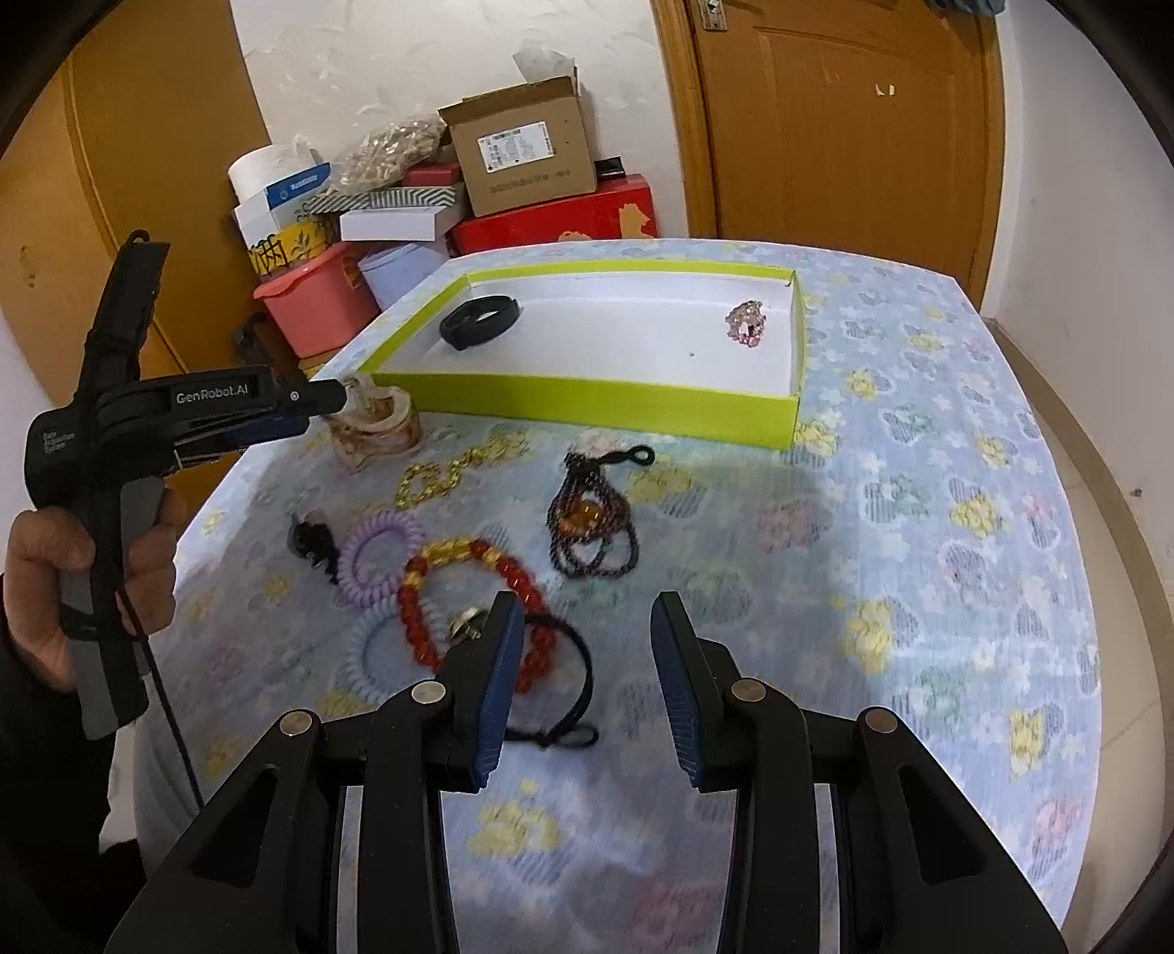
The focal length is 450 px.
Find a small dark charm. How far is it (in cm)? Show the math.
Position in the image: (588, 511)
Endpoints: (551, 502), (631, 515)
Apparent span = √((631 - 551)² + (515 - 502)²) = 81 px
True span ≈ 3.6 cm
Distance from the camera = focal length × true span / apparent span = 450 × 3.6 / 81 = 20.0 cm
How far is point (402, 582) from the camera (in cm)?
18.2
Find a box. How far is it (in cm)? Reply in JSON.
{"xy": [519, 140], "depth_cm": 63.9}
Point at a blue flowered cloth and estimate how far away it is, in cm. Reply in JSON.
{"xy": [899, 561], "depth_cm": 15.4}
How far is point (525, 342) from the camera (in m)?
0.314
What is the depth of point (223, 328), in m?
0.656
